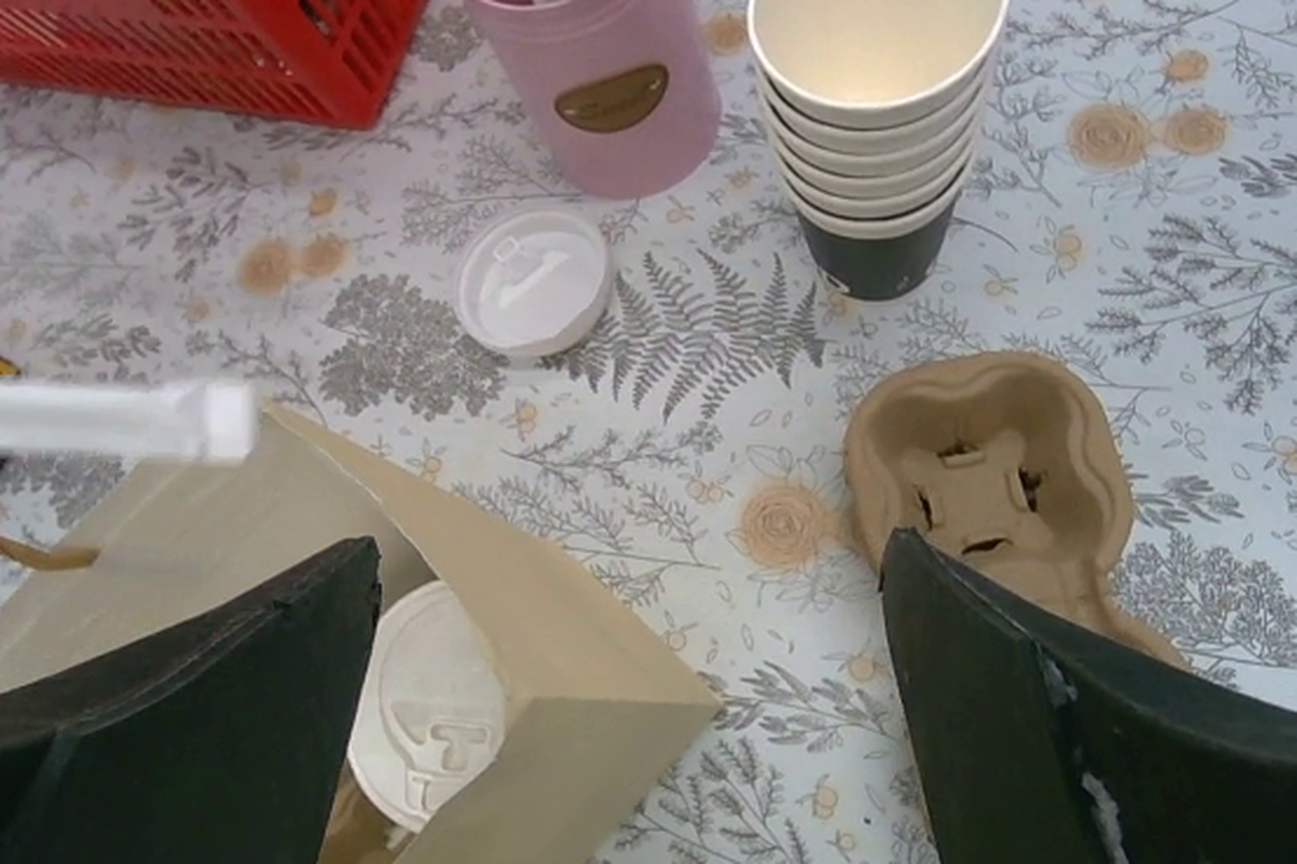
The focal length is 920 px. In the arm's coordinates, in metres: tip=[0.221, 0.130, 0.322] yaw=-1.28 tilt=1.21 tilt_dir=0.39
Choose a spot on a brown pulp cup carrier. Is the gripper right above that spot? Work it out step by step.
Brown pulp cup carrier: at (982, 453)
Going straight down, the gripper lands at: (802, 685)
Offset right in the picture ≈ 0.088 m
Offset up in the picture ≈ 0.098 m
Picture right, in the arm's axes = (cos(yaw), sin(yaw)) = (cos(-1.28), sin(-1.28)) = (0.287, -0.958)
Picture up, in the arm's axes = (-sin(yaw), cos(yaw)) = (0.958, 0.287)
Move = offset right × picture right + offset up × picture up = 0.088 × (0.287, -0.958) + 0.098 × (0.958, 0.287) = (0.119, -0.056) m
Target = tip + move = (0.221, 0.130) + (0.119, -0.056) = (0.340, 0.074) m
Distance to move = √(0.119² + (-0.056)²) = 0.132 m
Lined up (within 0.02 m)? 0.132 ≥ 0.02, so no
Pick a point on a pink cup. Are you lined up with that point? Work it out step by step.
Pink cup: at (607, 66)
Going straight down, the gripper lands at: (802, 685)
Offset right in the picture ≈ -0.065 m
Offset up in the picture ≈ 0.275 m
Picture right, in the arm's axes = (cos(yaw), sin(yaw)) = (cos(-1.28), sin(-1.28)) = (0.287, -0.958)
Picture up, in the arm's axes = (-sin(yaw), cos(yaw)) = (0.958, 0.287)
Move = offset right × picture right + offset up × picture up = -0.065 × (0.287, -0.958) + 0.275 × (0.958, 0.287) = (0.245, 0.141) m
Target = tip + move = (0.221, 0.130) + (0.245, 0.141) = (0.466, 0.271) m
Distance to move = √(0.245² + 0.141²) = 0.283 m
Lined up (within 0.02 m)? 0.283 ≥ 0.02, so no
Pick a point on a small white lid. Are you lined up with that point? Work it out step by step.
Small white lid: at (534, 279)
Going straight down, the gripper lands at: (802, 685)
Offset right in the picture ≈ -0.136 m
Offset up in the picture ≈ 0.223 m
Picture right, in the arm's axes = (cos(yaw), sin(yaw)) = (cos(-1.28), sin(-1.28)) = (0.287, -0.958)
Picture up, in the arm's axes = (-sin(yaw), cos(yaw)) = (0.958, 0.287)
Move = offset right × picture right + offset up × picture up = -0.136 × (0.287, -0.958) + 0.223 × (0.958, 0.287) = (0.175, 0.194) m
Target = tip + move = (0.221, 0.130) + (0.175, 0.194) = (0.396, 0.324) m
Distance to move = √(0.175² + 0.194²) = 0.261 m
Lined up (within 0.02 m)? 0.261 ≥ 0.02, so no
